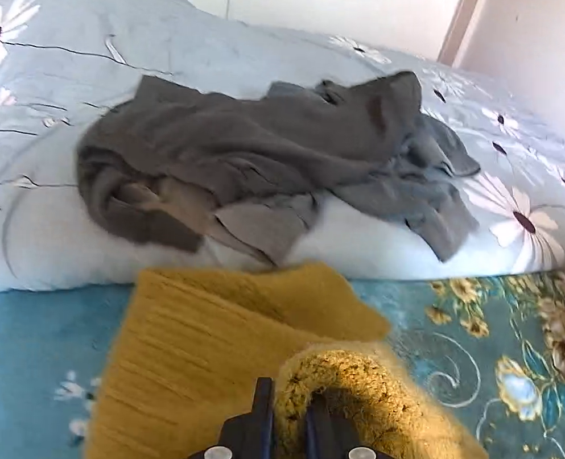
Which object has the greater depth, the pale blue flowered quilt seen at (51, 83) or the point at (117, 151)? Reply in plain English. Write 'n/a' for anything that's not in the picture.
Answer: Given the pale blue flowered quilt seen at (51, 83) and the point at (117, 151), the farther one from the lens is the pale blue flowered quilt seen at (51, 83).
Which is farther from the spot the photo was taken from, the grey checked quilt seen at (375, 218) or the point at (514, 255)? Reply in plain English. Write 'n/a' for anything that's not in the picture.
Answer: n/a
Find a mustard-yellow knitted sweater. Give the pixel, then the depth in meters. Write 'n/a' for anything that's not in the picture.
Answer: (193, 344), 0.260 meters
Tell me the distance from the viewpoint to the point at (446, 213). Reply in plain English.
Answer: The estimated depth of the point at (446, 213) from the camera is 0.408 meters.
At which pixel can you see a crumpled grey garment, and how far away, in meters? Write 'n/a' for anything that's not in the picture.
Answer: (256, 157), 0.394 meters
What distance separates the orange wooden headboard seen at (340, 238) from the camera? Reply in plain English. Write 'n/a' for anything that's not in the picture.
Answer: n/a
